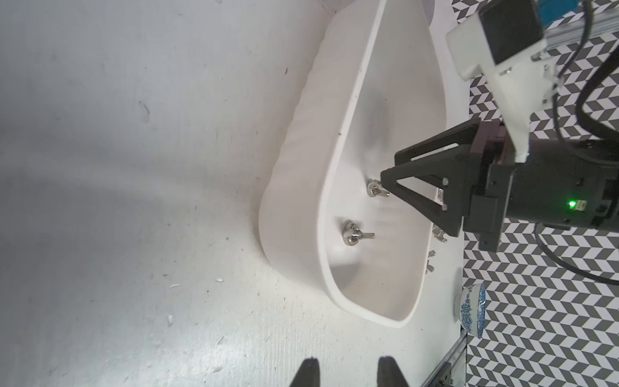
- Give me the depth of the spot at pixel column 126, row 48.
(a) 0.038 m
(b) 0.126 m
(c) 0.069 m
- (b) 0.126 m
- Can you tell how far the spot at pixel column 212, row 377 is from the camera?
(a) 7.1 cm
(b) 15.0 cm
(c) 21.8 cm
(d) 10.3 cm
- (b) 15.0 cm
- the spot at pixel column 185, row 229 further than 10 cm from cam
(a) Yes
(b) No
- (a) Yes
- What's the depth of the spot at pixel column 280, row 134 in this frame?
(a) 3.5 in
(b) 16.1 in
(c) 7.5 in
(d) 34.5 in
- (c) 7.5 in
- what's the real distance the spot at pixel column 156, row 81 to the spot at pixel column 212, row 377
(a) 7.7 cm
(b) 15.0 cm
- (b) 15.0 cm
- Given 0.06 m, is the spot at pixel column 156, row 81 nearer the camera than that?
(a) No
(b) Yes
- (a) No
